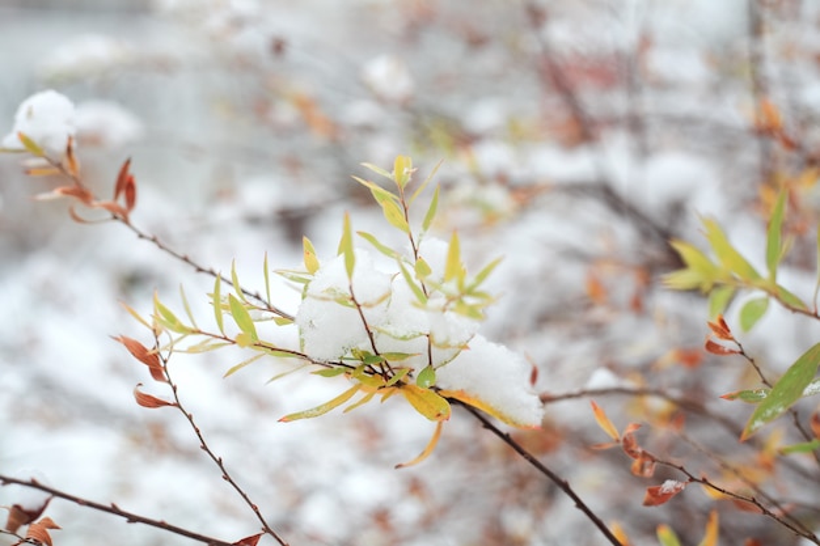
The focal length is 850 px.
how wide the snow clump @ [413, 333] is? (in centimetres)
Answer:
Approximately 5 centimetres.
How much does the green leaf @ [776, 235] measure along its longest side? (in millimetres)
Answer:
It's 36 millimetres long.
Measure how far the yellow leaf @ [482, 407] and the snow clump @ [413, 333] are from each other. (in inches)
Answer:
2 inches or so.
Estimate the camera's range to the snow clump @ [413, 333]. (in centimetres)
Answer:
30 centimetres, roughly.
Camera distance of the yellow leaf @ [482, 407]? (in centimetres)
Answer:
The yellow leaf @ [482, 407] sits about 34 centimetres away.
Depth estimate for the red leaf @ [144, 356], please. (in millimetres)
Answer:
339 millimetres from the camera.
